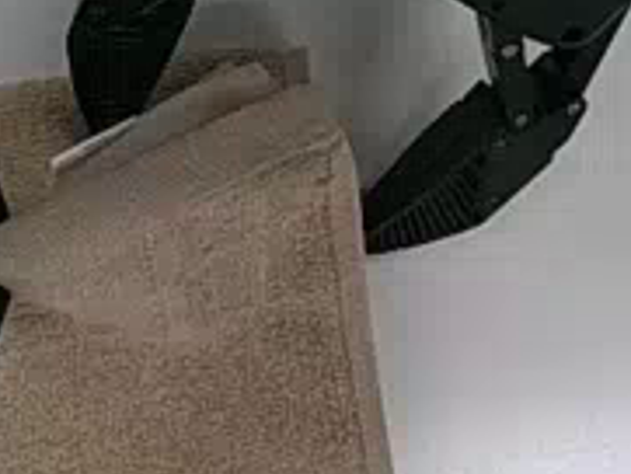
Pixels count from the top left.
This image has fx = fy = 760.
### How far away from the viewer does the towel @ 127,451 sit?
0.241m.

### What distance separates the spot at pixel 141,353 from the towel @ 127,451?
0.035m.

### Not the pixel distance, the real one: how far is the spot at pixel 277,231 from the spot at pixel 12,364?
0.090m.

